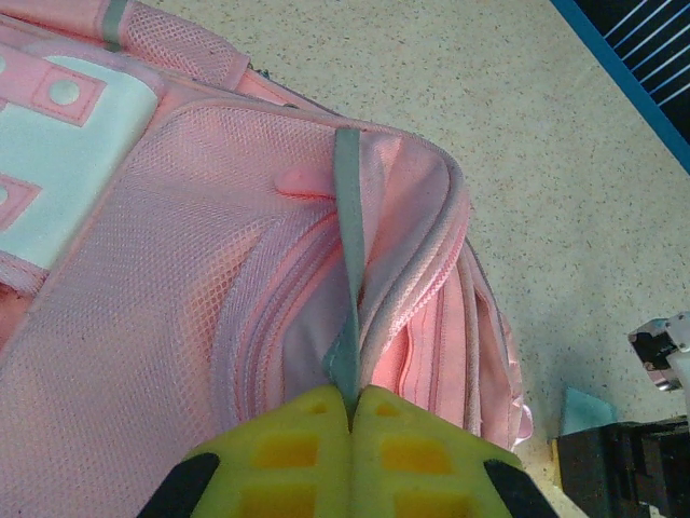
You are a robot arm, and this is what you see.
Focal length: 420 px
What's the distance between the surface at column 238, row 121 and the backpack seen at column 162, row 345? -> 10.4 centimeters or so.
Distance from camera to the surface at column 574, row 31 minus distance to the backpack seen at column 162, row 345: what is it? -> The gap is 36.6 centimeters.
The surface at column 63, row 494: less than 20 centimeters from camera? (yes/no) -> Yes.
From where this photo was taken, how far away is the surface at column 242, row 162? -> Its depth is about 18.5 centimeters.
